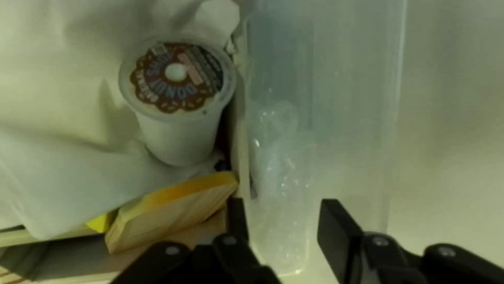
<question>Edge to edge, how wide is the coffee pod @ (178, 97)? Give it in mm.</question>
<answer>45 millimetres</answer>
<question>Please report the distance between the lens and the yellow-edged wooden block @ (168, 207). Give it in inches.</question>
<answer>6.7 inches</answer>
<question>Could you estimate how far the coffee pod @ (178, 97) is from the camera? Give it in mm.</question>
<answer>156 millimetres</answer>
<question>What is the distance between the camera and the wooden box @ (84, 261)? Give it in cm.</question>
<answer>20.0 centimetres</answer>
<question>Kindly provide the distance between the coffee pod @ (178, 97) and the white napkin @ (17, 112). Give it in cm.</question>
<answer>6.5 centimetres</answer>
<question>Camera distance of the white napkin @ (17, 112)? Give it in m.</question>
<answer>0.154 metres</answer>
